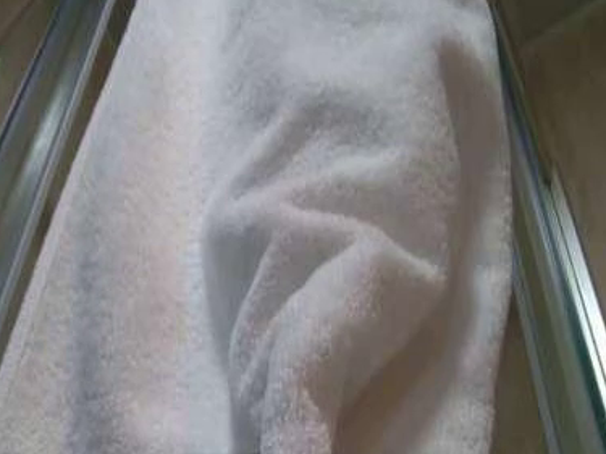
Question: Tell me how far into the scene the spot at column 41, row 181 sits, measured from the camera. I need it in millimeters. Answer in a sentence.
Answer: It's about 518 millimeters away.

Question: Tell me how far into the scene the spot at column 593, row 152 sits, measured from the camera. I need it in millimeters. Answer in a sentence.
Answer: It's about 1196 millimeters away.

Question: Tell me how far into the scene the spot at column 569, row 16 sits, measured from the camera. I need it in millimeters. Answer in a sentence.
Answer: It's about 1404 millimeters away.

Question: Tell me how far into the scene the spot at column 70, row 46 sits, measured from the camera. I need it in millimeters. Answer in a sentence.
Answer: It's about 674 millimeters away.

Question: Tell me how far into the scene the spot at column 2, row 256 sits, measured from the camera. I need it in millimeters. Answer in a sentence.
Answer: It's about 470 millimeters away.

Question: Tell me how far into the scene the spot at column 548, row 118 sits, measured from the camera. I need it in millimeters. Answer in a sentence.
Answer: It's about 1320 millimeters away.

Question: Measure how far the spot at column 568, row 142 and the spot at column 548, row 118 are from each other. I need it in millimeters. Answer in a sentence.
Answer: They're about 90 millimeters apart.

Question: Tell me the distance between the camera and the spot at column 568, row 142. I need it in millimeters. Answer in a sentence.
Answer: I'd say 1247 millimeters.

